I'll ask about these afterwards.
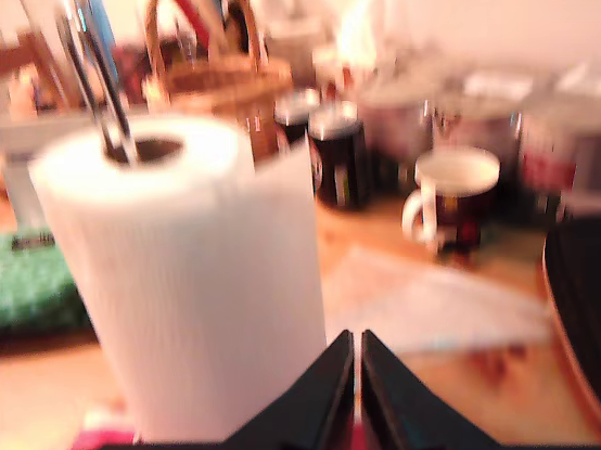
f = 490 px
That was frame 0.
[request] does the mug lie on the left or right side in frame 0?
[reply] right
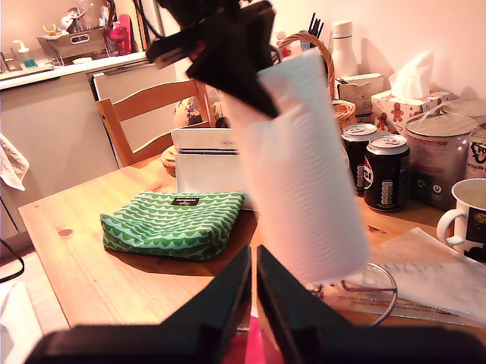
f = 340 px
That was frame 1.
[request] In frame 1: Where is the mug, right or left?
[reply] right
